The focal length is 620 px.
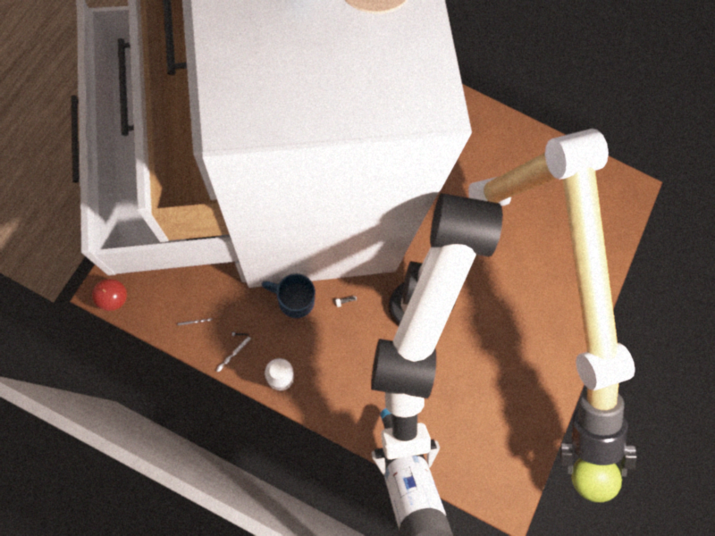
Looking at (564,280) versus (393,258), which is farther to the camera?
(564,280)

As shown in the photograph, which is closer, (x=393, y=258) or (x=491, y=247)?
(x=491, y=247)

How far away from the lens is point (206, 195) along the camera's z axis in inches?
39.39

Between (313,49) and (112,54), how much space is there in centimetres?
66.5

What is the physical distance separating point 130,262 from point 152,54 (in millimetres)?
345

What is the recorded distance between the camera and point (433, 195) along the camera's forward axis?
35.78 inches

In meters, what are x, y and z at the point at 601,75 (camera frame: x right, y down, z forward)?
(0.924, -0.728, 2.330)

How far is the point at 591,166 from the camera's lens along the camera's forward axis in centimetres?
85.8

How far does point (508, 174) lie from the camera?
3.473ft

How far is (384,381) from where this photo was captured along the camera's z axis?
0.916 metres

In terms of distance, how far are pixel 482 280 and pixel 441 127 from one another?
25.68 inches

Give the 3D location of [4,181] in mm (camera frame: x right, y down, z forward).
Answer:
(-821, -201, 1435)

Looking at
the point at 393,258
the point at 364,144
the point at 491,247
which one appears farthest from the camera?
the point at 393,258

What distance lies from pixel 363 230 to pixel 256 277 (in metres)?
0.295

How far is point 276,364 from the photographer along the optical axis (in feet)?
3.689

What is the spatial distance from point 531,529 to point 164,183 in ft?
5.052

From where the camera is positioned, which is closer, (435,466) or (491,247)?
(491,247)

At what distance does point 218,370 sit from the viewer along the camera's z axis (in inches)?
48.25

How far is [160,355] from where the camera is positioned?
1912mm

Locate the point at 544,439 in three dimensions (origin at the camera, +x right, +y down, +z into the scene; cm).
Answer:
(38.0, 34.7, 125.0)

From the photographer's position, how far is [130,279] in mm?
1267

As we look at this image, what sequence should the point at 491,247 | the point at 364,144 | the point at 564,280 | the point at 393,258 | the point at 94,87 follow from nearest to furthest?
the point at 364,144, the point at 491,247, the point at 94,87, the point at 393,258, the point at 564,280

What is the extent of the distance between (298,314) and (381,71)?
0.606m
